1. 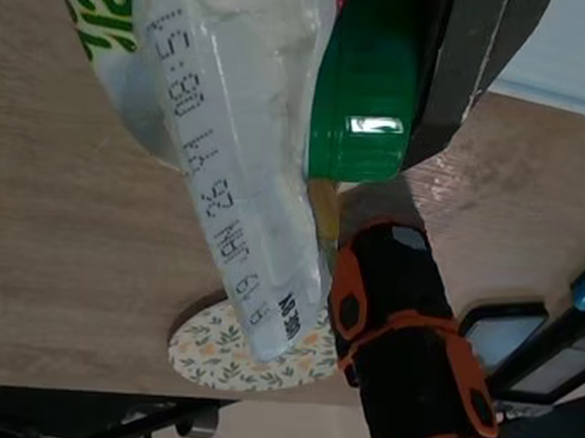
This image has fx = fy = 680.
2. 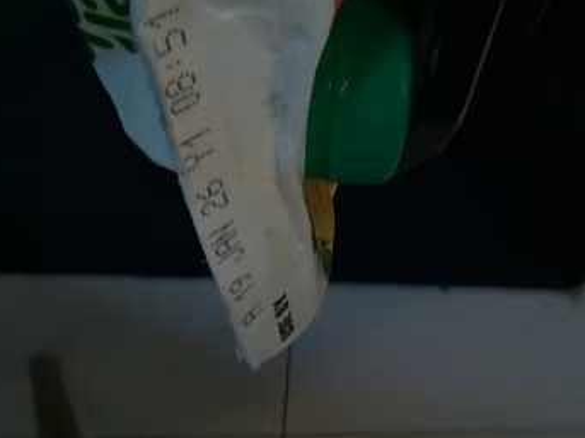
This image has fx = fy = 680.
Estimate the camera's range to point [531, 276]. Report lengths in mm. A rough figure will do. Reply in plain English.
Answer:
The distance between the camera and point [531, 276] comes out to 823 millimetres.
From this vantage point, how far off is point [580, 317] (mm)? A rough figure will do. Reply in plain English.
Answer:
Measured from the camera, point [580, 317] is 850 millimetres away.
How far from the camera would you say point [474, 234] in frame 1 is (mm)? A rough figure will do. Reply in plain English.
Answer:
Measured from the camera, point [474, 234] in frame 1 is 489 millimetres away.
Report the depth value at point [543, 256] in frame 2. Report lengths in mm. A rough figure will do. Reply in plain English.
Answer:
The distance between the camera and point [543, 256] in frame 2 comes out to 820 millimetres.
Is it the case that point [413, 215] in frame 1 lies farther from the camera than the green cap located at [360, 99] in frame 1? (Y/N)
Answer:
Y.
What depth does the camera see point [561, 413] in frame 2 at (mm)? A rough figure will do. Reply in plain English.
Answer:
Relative to the camera, point [561, 413] in frame 2 sits at a depth of 875 millimetres.
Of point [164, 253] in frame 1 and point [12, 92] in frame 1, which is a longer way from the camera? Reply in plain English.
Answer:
Looking at point [164, 253] in frame 1 and point [12, 92] in frame 1, the one further back is point [164, 253] in frame 1.
